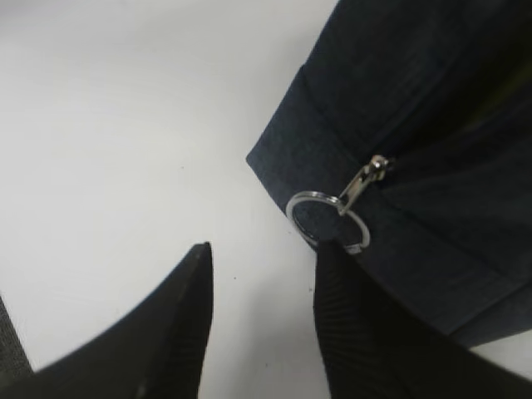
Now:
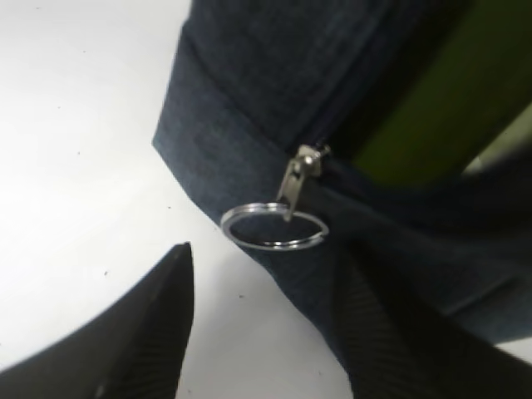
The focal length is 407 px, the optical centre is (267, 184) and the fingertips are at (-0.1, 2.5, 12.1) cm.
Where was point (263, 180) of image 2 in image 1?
[335, 185]
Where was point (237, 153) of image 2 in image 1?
[321, 164]
